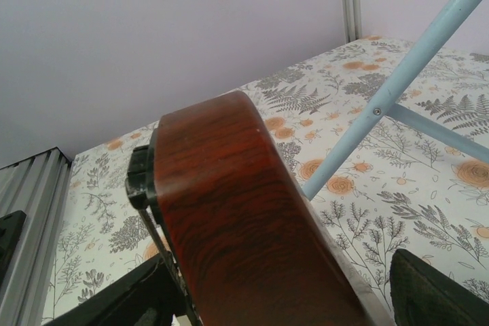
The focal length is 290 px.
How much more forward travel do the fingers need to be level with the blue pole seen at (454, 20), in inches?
4.0 inches

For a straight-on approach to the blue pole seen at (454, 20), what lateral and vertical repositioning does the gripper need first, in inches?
3.4 inches right, then 3.0 inches up

